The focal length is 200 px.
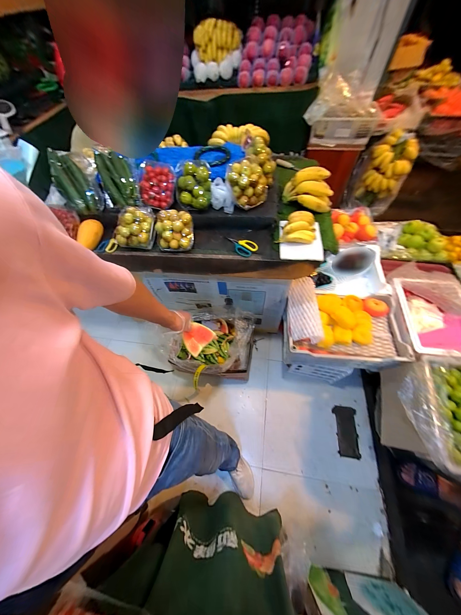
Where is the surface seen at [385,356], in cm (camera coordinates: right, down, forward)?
(71.1, 22.4, 93.2)

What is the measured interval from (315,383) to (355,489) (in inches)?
20.93

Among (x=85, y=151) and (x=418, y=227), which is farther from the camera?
(x=418, y=227)

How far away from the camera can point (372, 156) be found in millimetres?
1727

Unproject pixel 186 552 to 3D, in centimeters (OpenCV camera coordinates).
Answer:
(-13.4, 75.2, 62.6)

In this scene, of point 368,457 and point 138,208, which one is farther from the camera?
point 368,457

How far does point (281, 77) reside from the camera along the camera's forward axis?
59.10 inches

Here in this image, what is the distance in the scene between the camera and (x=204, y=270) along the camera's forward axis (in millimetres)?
814

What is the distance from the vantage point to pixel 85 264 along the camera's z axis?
221 mm

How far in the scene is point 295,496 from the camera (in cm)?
104.0

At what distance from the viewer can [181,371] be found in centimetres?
140.5

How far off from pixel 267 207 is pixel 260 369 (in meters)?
1.009

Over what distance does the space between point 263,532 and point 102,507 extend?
3.121 feet

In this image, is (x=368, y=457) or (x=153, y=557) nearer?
(x=153, y=557)

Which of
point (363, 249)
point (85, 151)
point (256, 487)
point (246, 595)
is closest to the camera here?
point (246, 595)

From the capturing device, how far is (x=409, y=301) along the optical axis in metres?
1.044

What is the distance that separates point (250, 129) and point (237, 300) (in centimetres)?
82.1

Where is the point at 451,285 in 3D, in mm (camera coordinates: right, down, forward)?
(1114, -110, 1026)

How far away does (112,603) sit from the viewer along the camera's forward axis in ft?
1.400

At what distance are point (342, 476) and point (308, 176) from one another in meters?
1.467

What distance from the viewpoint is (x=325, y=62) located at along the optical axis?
4.369ft

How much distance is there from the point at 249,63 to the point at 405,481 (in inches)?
113.62

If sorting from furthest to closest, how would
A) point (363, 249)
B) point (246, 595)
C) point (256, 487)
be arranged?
point (363, 249) > point (256, 487) > point (246, 595)
